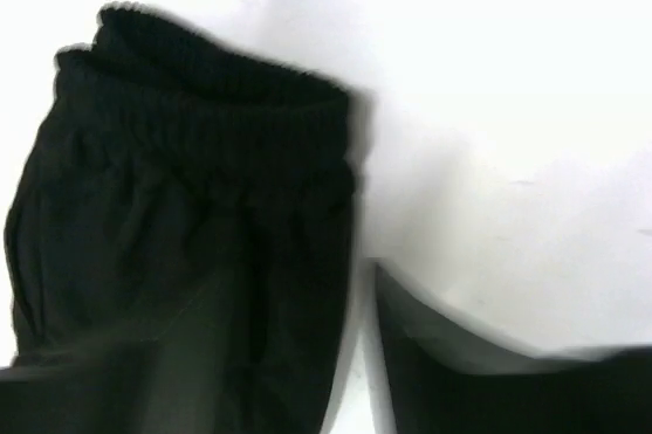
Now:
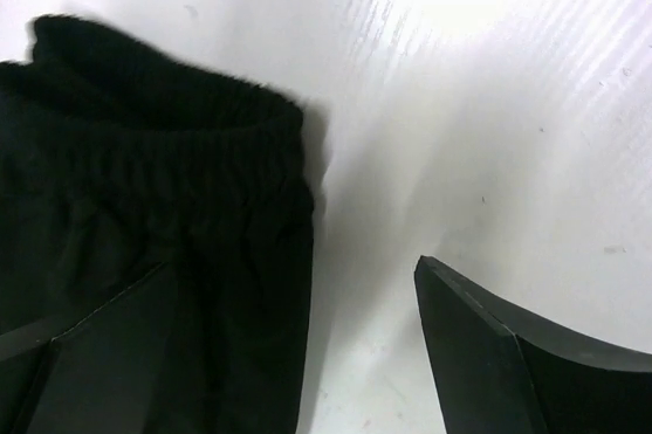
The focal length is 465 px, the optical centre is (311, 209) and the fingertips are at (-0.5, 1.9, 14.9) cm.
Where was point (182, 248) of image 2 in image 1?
[240, 217]
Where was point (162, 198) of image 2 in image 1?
[228, 168]
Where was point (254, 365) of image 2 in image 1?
[293, 338]
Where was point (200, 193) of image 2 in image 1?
[265, 165]
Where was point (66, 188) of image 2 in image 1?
[134, 159]
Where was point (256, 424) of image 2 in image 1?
[290, 397]
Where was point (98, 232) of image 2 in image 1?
[163, 200]
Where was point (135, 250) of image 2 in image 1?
[196, 219]
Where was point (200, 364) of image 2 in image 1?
[243, 335]
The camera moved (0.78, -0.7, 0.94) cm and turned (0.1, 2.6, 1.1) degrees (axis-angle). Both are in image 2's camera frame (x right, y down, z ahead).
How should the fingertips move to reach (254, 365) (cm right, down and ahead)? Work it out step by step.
Match in image 1: (293, 338)
Lens distortion: small
With the camera's turn undone = (293, 338) rotated by (-0.1, -2.6, -1.1) degrees = (274, 340)
Parallax in y = 340 - 365 = -25 px
Pixels from centre = 340 - 209 = 131 px
Depth = (focal length × move down - pixels from centre × move ahead) / parallax = (465 × (-0.7) - 131 × 0.94) / (-25) = (-325.5 - 123.14) / (-25) = -448.64 / (-25) = 17.9 cm
Right of the camera = (x - centre x) × depth / focal length = (254 - 311) × 17.9 / 465 = -2.2 cm
Down from the camera = (y - centre y) × depth / focal length = (365 - 209) × 17.9 / 465 = 6.0 cm
Offset = (right, down, depth) - fingertips = (-2.2, 6.0, 17.9) - (-0.5, 1.9, 14.9) = (-1.7, 4.1, 3.0) cm
Would the fingertips close on that exact spot? no
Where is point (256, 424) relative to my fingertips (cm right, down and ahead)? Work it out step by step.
Match in image 1: (290, 397)
Lens distortion: small
With the camera's turn undone = (290, 397) rotated by (-0.1, -2.6, -1.1) degrees = (272, 399)
Parallax in y = 399 - 424 = -25 px
Pixels from centre = 399 - 209 = 190 px
Depth = (focal length × move down - pixels from centre × move ahead) / parallax = (465 × (-0.7) - 190 × 0.94) / (-25) = (-325.5 - 178.6) / (-25) = -504.1 / (-25) = 20.2 cm
Right of the camera = (x - centre x) × depth / focal length = (256 - 311) × 20.2 / 465 = -2.4 cm
Down from the camera = (y - centre y) × depth / focal length = (424 - 209) × 20.2 / 465 = 9.3 cm
Offset = (right, down, depth) - fingertips = (-2.4, 9.3, 20.2) - (-0.5, 1.9, 14.9) = (-1.9, 7.4, 5.3) cm
Would the fingertips close on that exact spot? no
